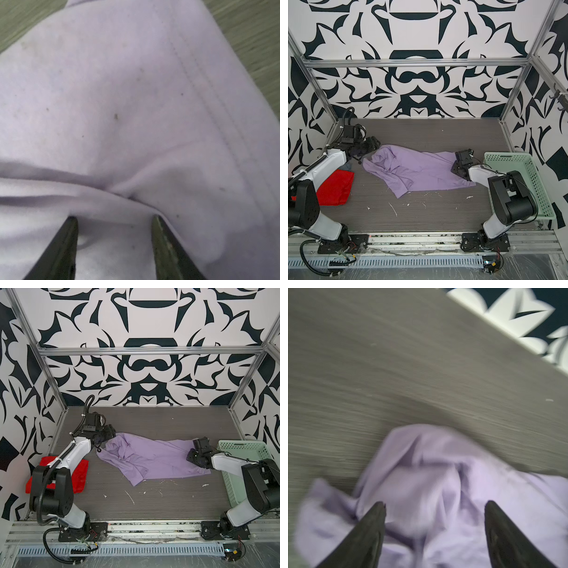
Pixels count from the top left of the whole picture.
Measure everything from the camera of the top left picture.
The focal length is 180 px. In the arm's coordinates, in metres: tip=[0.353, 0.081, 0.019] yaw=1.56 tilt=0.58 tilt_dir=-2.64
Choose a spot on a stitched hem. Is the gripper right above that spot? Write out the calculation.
Stitched hem: pixel (215, 95)
Spot straight below the gripper: (114, 223)
Offset right in the image ≈ 0.050 m
Offset up in the image ≈ 0.064 m
Image right, in the arm's axes = (cos(yaw), sin(yaw)) = (cos(1.56), sin(1.56)) = (0.011, 1.000)
Image up, in the arm's axes = (-sin(yaw), cos(yaw)) = (-1.000, 0.011)
Move = offset right × image right + offset up × image up = 0.050 × (0.011, 1.000) + 0.064 × (-1.000, 0.011) = (-0.063, 0.051) m
Goal = tip + move = (0.353, 0.081) + (-0.063, 0.051) = (0.290, 0.132) m
Distance to move = √((-0.063)² + 0.051²) = 0.081 m
Lined up (within 0.02 m)? 0.081 ≥ 0.02, so no
